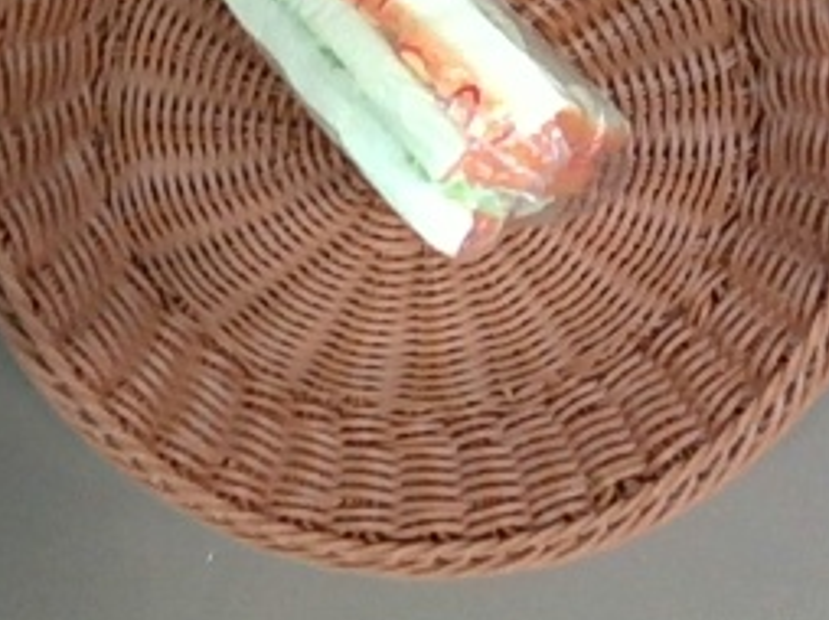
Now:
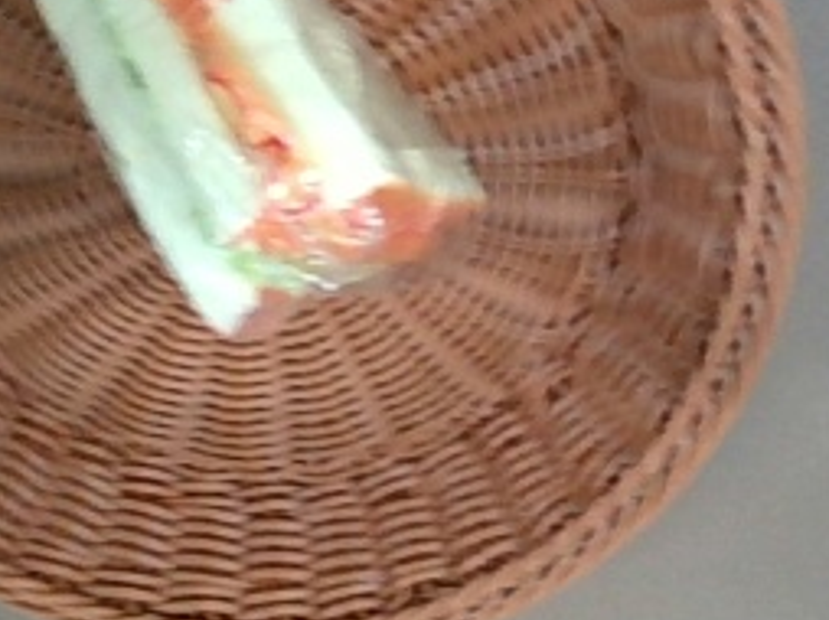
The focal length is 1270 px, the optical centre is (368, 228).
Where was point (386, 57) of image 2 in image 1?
[529, 17]
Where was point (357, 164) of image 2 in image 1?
[539, 95]
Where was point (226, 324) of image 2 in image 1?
[445, 254]
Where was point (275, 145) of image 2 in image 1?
[470, 90]
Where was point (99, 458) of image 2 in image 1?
[319, 415]
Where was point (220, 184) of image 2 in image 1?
[429, 129]
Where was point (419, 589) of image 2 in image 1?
[622, 485]
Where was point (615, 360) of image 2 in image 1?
[766, 256]
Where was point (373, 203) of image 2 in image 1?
[557, 126]
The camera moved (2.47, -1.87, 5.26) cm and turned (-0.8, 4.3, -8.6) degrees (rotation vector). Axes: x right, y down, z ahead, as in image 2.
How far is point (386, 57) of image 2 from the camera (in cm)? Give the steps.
In image 1: (529, 17)
Lens distortion: small
Corrected for the turn = (529, 17) rotated by (0.8, -4.3, 8.6) degrees = (464, 20)
Disparity in x = 464 - 386 = 78 px
Pixels from centre = 464 - 368 = 96 px
Depth = (focal length * move right - pixels from centre * move ahead) / disparity = (1270 * 2.47 - 96 * 5.26) / 78 = (3136.9 - 504.96) / 78 = 2631.94 / 78 = 33.7 cm
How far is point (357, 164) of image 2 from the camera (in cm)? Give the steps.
In image 1: (539, 95)
Lens distortion: small
Corrected for the turn = (539, 95) rotated by (0.8, -4.3, 8.6) degrees = (462, 98)
Disparity in x = 462 - 357 = 105 px
Pixels from centre = 462 - 368 = 94 px
Depth = (focal length * move right - pixels from centre * move ahead) / disparity = (1270 * 2.47 - 94 * 5.26) / 105 = (3136.9 - 494.44) / 105 = 2642.46 / 105 = 25.2 cm
